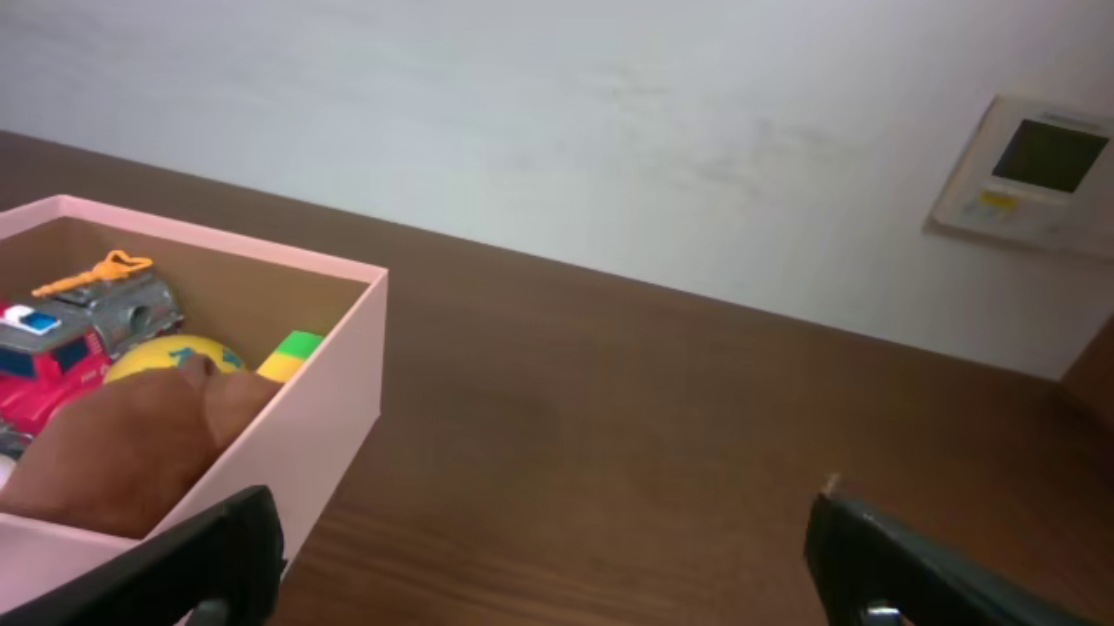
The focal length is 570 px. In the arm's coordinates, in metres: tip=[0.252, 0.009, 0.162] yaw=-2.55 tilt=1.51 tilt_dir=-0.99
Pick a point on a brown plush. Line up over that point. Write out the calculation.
Brown plush: at (129, 444)
Spot straight below the gripper: below the picture
Gap right in the picture ≈ -0.137 m
Gap up in the picture ≈ 0.085 m
Picture right, in the arm's axes = (cos(yaw), sin(yaw)) = (cos(-2.55), sin(-2.55)) = (-0.830, -0.558)
Picture up, in the arm's axes = (-sin(yaw), cos(yaw)) = (0.558, -0.830)
Move = gap right × picture right + gap up × picture up = -0.137 × (-0.830, -0.558) + 0.085 × (0.558, -0.830) = (0.161, 0.006) m
New position = tip + move = (0.252, 0.009) + (0.161, 0.006) = (0.413, 0.015) m
Distance to move = √(0.161² + 0.006²) = 0.161 m
Lined up before the move (within 0.02 m)? 0.161 ≥ 0.02, so no
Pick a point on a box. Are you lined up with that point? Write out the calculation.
Box: at (261, 289)
Spot straight below the gripper: below the picture
Gap right in the picture ≈ -0.152 m
Gap up in the picture ≈ 0.222 m
Picture right, in the arm's axes = (cos(yaw), sin(yaw)) = (cos(-2.55), sin(-2.55)) = (-0.830, -0.558)
Picture up, in the arm's axes = (-sin(yaw), cos(yaw)) = (0.558, -0.830)
Move = gap right × picture right + gap up × picture up = -0.152 × (-0.830, -0.558) + 0.222 × (0.558, -0.830) = (0.250, -0.099) m
New position = tip + move = (0.252, 0.009) + (0.250, -0.099) = (0.502, -0.090) m
Distance to move = √(0.250² + (-0.099)²) = 0.269 m
Lined up (within 0.02 m)? 0.269 ≥ 0.02, so no
